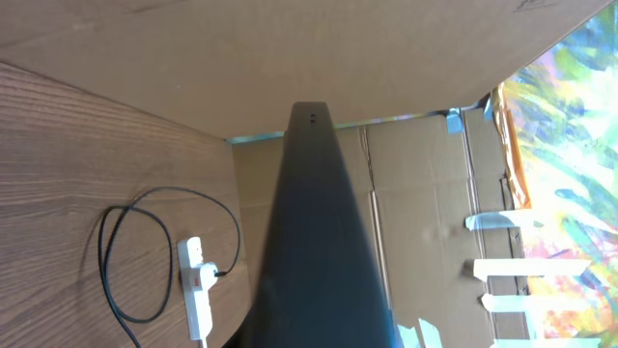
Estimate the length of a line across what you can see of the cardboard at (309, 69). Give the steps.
Physical size ~ 84.9 cm
Edge pixels: (27, 69), (517, 69)
Size in pixels = 517 - 27 = 490 px
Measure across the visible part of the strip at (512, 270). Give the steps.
Physical size ~ 31.2 cm
Edge pixels: (473, 270), (584, 270)
Size in pixels = 584 - 473 = 111 px
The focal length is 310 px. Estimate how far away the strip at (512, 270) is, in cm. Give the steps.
Distance = focal length * physical size / size in pixels = 310 * 31.2 / 111 = 87.1 cm
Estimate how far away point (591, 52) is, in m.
0.93
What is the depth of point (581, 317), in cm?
90.4
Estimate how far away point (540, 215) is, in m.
0.93
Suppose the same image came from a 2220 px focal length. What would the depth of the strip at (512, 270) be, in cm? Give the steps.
Distance = focal length * physical size / size in pixels = 2220 * 31.2 / 111 = 624.0 cm
